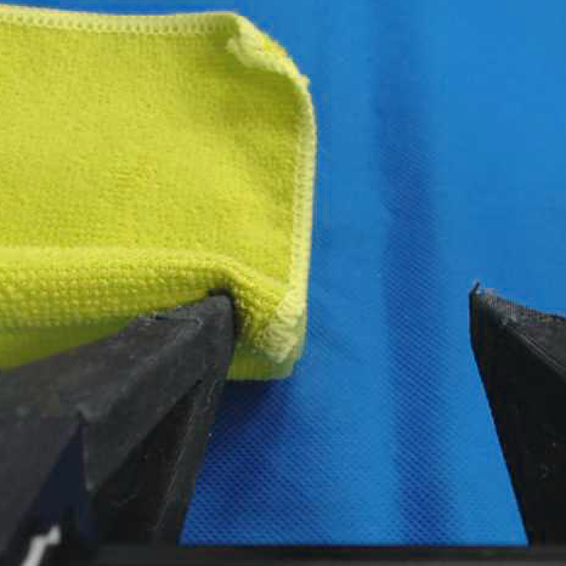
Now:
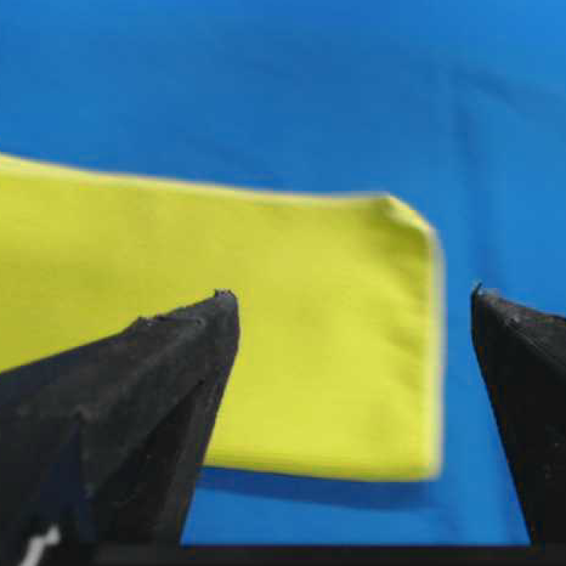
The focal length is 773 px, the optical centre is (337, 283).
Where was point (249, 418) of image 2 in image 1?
out of view
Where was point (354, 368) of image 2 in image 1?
hidden
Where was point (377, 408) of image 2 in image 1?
hidden
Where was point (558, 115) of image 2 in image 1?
out of view
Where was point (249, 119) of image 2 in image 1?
out of view
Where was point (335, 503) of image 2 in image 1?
out of view
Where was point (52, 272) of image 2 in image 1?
out of view
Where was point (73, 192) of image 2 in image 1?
out of view
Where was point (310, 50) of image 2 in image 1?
out of view
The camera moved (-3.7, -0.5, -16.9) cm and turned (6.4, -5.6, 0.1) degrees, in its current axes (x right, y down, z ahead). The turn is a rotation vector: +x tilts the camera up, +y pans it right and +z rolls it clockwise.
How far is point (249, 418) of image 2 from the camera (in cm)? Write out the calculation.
Match in image 1: out of view, so can't triangulate
Depth by eye ≈ 34.0 cm
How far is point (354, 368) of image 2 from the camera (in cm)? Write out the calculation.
Match in image 1: hidden, so can't triangulate
Depth by eye ≈ 35.9 cm
